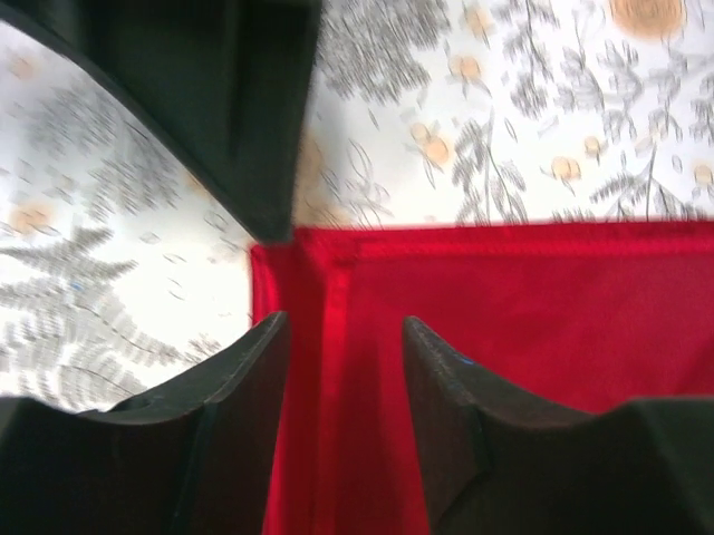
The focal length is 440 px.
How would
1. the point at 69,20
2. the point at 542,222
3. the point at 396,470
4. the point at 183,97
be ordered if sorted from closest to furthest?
the point at 69,20
the point at 183,97
the point at 396,470
the point at 542,222

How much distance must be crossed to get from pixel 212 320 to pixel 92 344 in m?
0.05

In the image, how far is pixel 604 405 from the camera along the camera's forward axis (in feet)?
0.60

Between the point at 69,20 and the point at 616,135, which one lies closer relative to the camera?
the point at 69,20

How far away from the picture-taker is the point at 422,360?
106mm

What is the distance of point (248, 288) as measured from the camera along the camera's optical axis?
0.19m

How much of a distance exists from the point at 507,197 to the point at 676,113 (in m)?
0.10

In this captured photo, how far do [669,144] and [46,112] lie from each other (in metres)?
0.30

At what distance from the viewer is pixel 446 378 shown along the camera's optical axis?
0.09 meters

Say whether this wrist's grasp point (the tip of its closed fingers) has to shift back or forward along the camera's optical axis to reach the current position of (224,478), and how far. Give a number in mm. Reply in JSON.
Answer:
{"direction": "back", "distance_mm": 74}

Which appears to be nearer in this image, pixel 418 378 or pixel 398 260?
pixel 418 378

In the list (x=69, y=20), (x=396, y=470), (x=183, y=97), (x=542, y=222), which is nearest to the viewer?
(x=69, y=20)

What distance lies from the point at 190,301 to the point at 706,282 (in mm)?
228

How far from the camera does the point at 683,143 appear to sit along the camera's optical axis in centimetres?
21.1

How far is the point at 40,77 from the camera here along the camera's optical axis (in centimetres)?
20.7

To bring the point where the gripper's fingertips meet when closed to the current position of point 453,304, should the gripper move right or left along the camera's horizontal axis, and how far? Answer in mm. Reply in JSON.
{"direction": "right", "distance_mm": 47}

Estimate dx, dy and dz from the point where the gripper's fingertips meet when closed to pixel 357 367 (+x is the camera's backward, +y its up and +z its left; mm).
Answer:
(-33, -22, -5)

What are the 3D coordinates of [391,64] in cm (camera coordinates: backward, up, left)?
(-21.4, 10.2, -2.1)

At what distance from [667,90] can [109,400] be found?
0.30 metres

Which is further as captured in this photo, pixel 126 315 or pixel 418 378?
pixel 126 315

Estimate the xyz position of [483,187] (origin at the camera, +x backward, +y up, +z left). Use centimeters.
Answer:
(-20.3, 3.9, -6.3)

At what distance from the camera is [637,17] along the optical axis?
22.5 centimetres

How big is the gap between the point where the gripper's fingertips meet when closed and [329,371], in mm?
40

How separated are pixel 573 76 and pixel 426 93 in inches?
2.98

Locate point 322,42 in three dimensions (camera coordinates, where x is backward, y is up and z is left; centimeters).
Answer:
(-21.6, 11.4, 1.3)

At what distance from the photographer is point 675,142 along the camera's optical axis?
211 millimetres

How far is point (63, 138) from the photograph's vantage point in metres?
0.20
